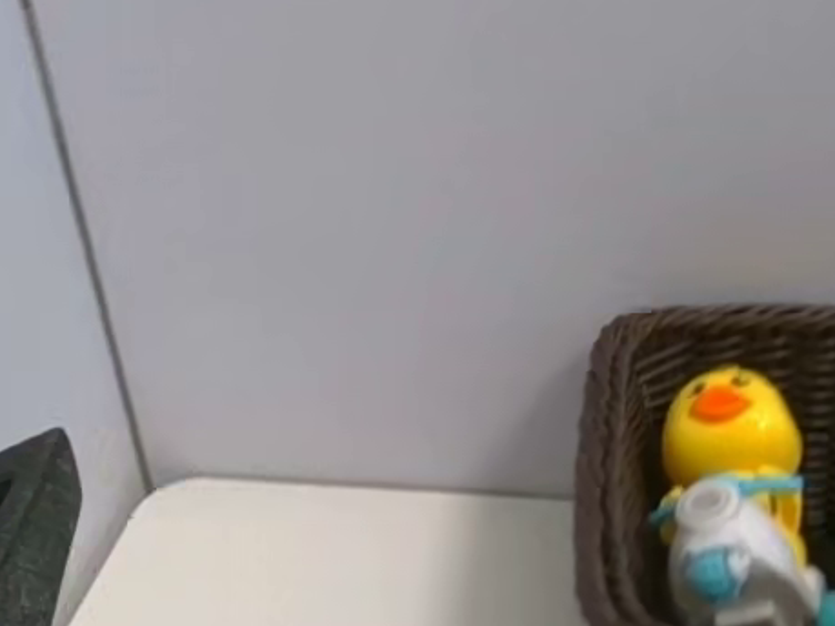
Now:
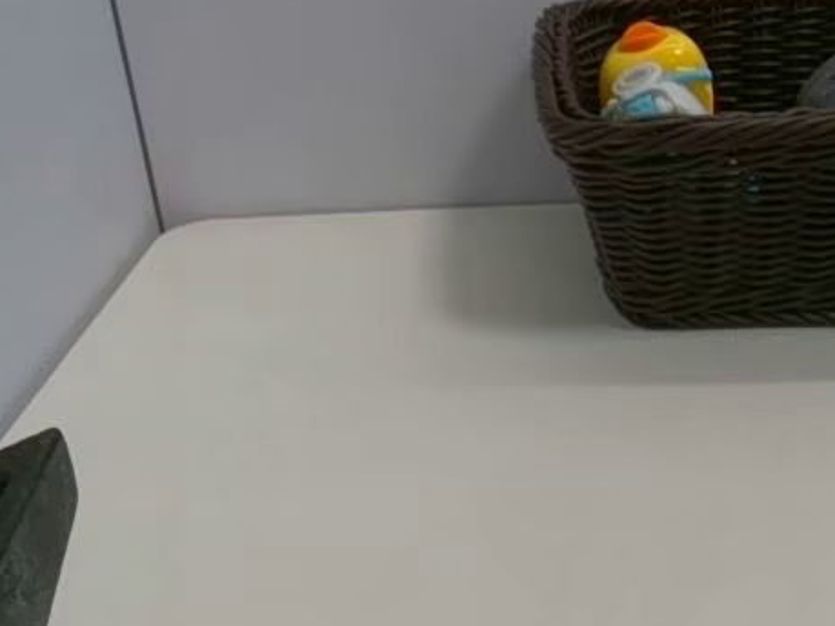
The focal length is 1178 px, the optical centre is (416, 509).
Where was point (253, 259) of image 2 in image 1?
[244, 560]
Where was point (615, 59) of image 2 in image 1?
[684, 427]
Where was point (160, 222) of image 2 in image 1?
[146, 479]
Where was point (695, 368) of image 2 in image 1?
out of view
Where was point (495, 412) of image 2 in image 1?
out of view
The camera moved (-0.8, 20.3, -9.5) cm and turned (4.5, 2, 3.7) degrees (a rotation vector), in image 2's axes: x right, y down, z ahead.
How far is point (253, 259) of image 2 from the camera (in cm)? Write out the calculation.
In image 1: (244, 560)
Lens distortion: small
With the camera's turn undone = (244, 560) rotated by (-4.5, -2, -3.7) degrees = (207, 666)
Shift in y = 666 - 259 = 407 px
Pixels from centre = 666 - 509 = 157 px
Depth = (focal length · move down - pixels from centre · move ahead) / shift = (1178 · 20.3 - 157 · (-9.5)) / 407 = (23913.4 - (-1491.5)) / 407 = 25404.9 / 407 = 62.4 cm
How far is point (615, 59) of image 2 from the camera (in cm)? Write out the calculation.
In image 1: (684, 427)
Lens distortion: small
With the camera's turn undone = (684, 427) rotated by (-4.5, -2, -3.7) degrees = (638, 504)
Shift in y = 504 - 59 = 445 px
Pixels from centre = 504 - 509 = -5 px
Depth = (focal length · move down - pixels from centre · move ahead) / shift = (1178 · 20.3 - (-5) · (-9.5)) / 445 = (23913.4 - 47.5) / 445 = 23865.9 / 445 = 53.6 cm
